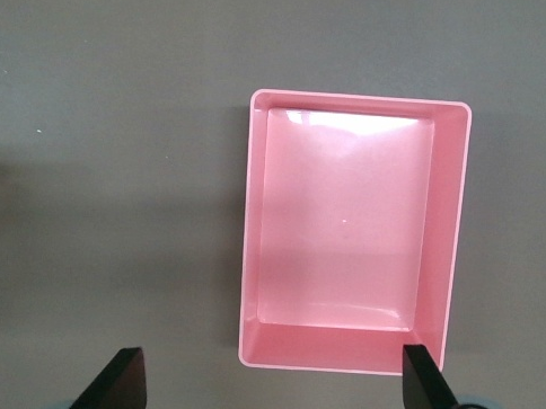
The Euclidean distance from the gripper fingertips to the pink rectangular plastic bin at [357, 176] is 43.1 cm.
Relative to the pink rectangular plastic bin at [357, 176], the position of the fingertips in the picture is lower.
